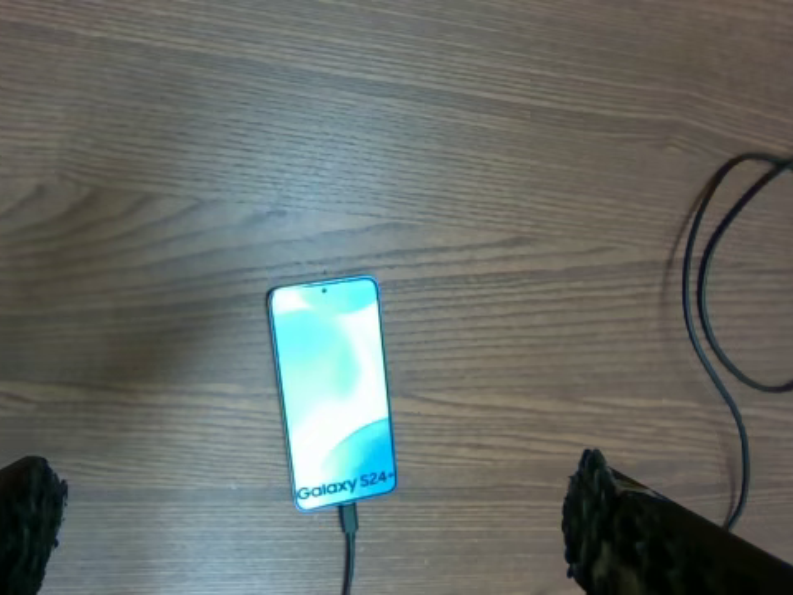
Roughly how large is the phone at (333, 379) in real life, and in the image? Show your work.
Physical size ≈ 15.9 cm
Edge pixels: (321, 281), (348, 501)
Apparent size = sqrt((348 - 321)^2 + (501 - 281)^2) = 222 px
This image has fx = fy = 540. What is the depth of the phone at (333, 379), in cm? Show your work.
Depth = focal length * physical size / apparent size = 540 * 15.9 / 222 = 38.7 cm
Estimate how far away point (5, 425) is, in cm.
33.6
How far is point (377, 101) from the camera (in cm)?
36.0
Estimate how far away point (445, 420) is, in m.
0.400
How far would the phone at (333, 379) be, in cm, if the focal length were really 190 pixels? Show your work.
Depth = focal length * physical size / apparent size = 190 * 15.9 / 222 = 13.6 cm
